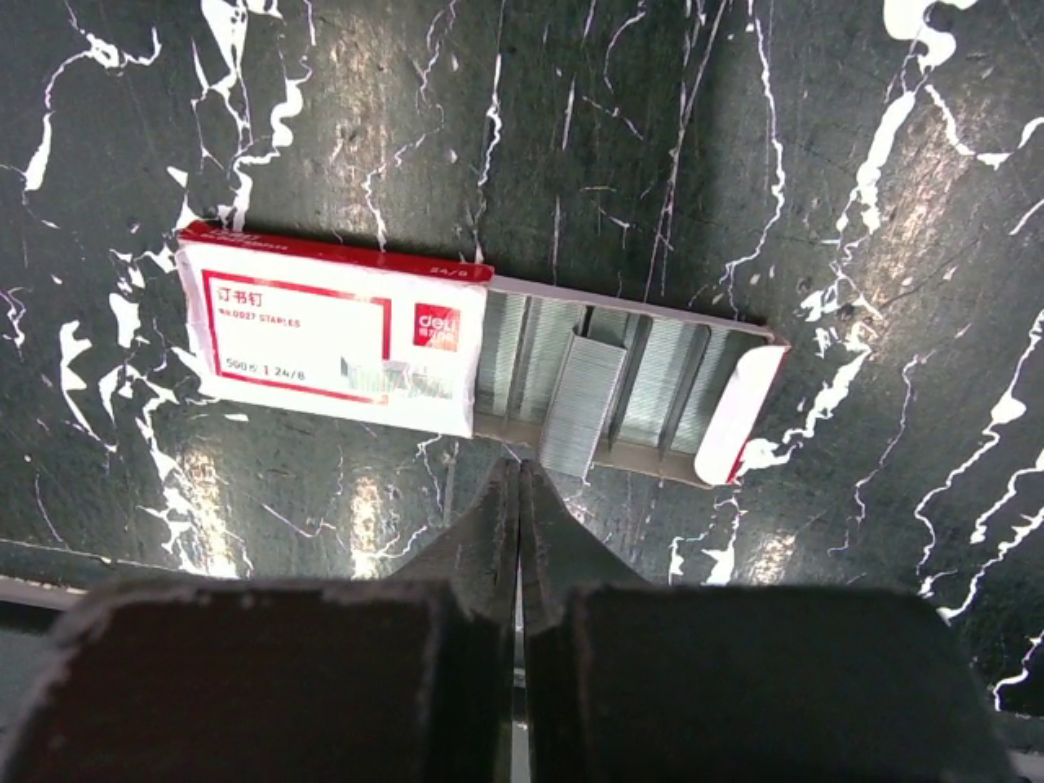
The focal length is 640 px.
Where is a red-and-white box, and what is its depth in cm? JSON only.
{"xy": [314, 327], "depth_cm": 14.1}
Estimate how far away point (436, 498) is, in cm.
17.7
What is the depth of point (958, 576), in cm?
17.3
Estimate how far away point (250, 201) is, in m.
0.14
